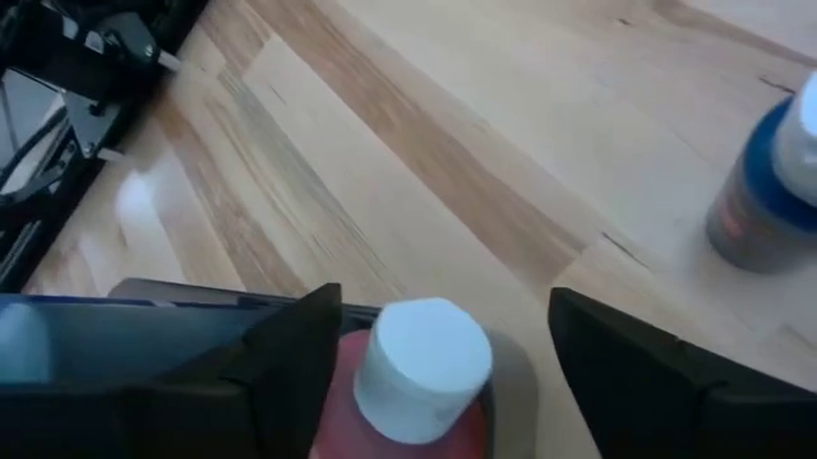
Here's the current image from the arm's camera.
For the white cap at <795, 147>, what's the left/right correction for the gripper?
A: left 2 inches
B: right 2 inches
B
